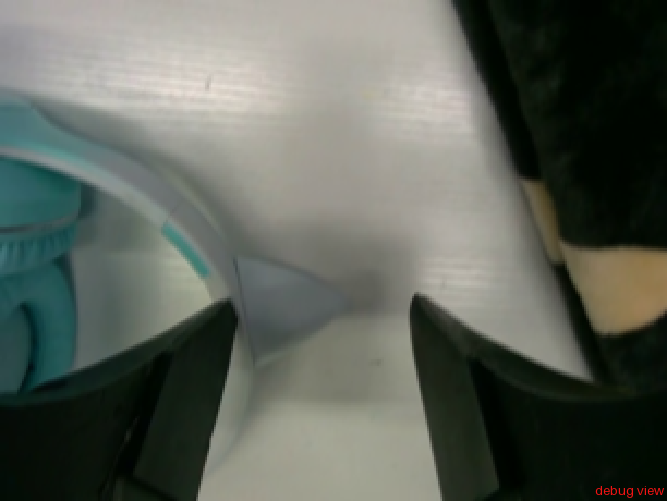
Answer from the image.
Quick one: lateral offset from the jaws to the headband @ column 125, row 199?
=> left by 6.3 cm
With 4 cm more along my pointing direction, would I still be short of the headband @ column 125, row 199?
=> no
